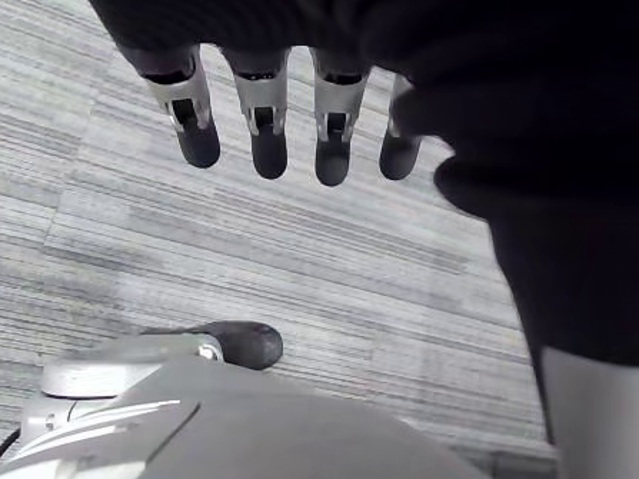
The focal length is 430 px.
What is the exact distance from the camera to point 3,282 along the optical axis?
1.598ft

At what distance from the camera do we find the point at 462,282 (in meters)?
0.69

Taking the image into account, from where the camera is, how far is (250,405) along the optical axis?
131mm

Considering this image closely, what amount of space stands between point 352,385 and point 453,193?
55.8 cm

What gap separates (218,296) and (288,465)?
482 mm

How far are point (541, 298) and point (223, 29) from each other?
0.279ft

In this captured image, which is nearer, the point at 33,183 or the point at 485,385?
the point at 33,183

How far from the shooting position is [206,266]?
56.1cm

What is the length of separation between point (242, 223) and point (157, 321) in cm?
16.3

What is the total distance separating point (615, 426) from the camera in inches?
2.58

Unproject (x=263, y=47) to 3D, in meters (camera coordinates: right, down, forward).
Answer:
(-0.013, -0.047, 0.105)

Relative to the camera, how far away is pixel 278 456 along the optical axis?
97 mm

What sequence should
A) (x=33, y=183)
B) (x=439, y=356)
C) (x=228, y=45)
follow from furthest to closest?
(x=439, y=356) → (x=33, y=183) → (x=228, y=45)

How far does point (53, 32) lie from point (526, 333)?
26.40 inches

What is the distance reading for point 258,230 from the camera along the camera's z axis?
0.59m

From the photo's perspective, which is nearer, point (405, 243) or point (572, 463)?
point (572, 463)

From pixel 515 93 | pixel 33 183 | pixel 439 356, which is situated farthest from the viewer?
pixel 439 356

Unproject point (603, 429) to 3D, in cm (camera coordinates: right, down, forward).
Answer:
(4.3, 2.9, 6.6)

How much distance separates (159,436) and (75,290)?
456 mm

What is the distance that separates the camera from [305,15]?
0.293 feet

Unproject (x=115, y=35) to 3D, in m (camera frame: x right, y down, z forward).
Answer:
(-0.052, -0.052, 0.109)

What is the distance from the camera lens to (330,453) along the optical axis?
0.318 feet

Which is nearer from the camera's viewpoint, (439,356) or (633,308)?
(633,308)
